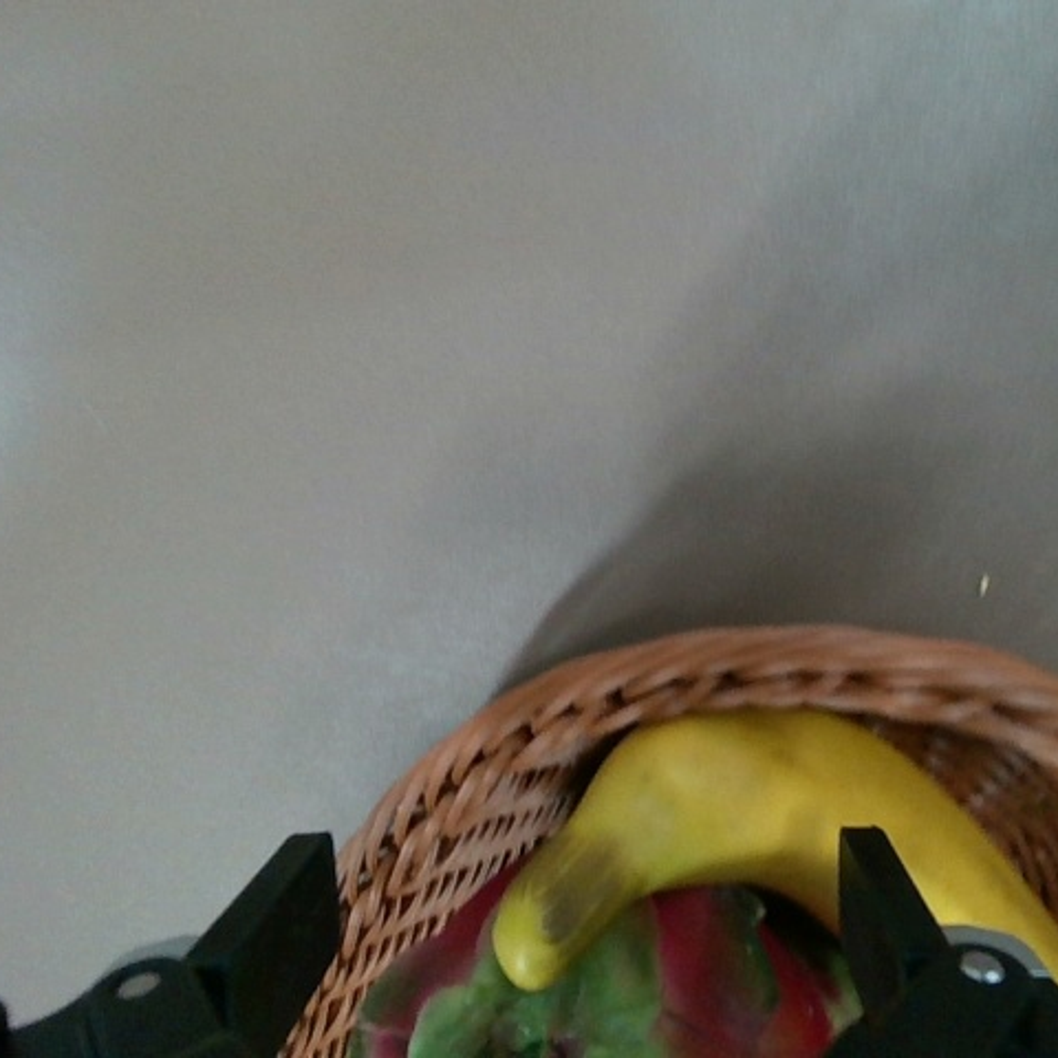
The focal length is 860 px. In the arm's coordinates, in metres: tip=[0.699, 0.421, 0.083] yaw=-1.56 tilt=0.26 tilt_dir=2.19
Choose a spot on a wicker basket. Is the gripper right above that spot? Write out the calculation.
Wicker basket: at (662, 673)
Spot straight below the gripper: (594, 828)
Error right in the image ≈ 0.010 m
Error up in the image ≈ 0.027 m
Image right, in the arm's axes = (cos(yaw), sin(yaw)) = (cos(-1.56), sin(-1.56)) = (0.011, -1.000)
Image up, in the arm's axes = (-sin(yaw), cos(yaw)) = (1.000, 0.011)
Move = error right × image right + error up × image up = 0.010 × (0.011, -1.000) + 0.027 × (1.000, 0.011) = (0.027, -0.010) m
Target = tip + move = (0.699, 0.421) + (0.027, -0.010) = (0.726, 0.411) m
Distance to move = √(0.027² + (-0.010)²) = 0.029 m
Lined up (within 0.02 m)? 0.029 ≥ 0.02, so no
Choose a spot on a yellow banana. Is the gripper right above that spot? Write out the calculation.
Yellow banana: at (792, 805)
Spot straight below the gripper: (594, 828)
Error right in the image ≈ 0.038 m
Error up in the image ≈ -0.001 m
Image right, in the arm's axes = (cos(yaw), sin(yaw)) = (cos(-1.56), sin(-1.56)) = (0.011, -1.000)
Image up, in the arm's axes = (-sin(yaw), cos(yaw)) = (1.000, 0.011)
Move = error right × image right + error up × image up = 0.038 × (0.011, -1.000) + (-0.001) × (1.000, 0.011) = (-0.001, -0.038) m
Target = tip + move = (0.699, 0.421) + (-0.001, -0.038) = (0.698, 0.383) m
Distance to move = √((-0.001)² + (-0.038)²) = 0.038 m
Lined up (within 0.02 m)? 0.038 ≥ 0.02, so no
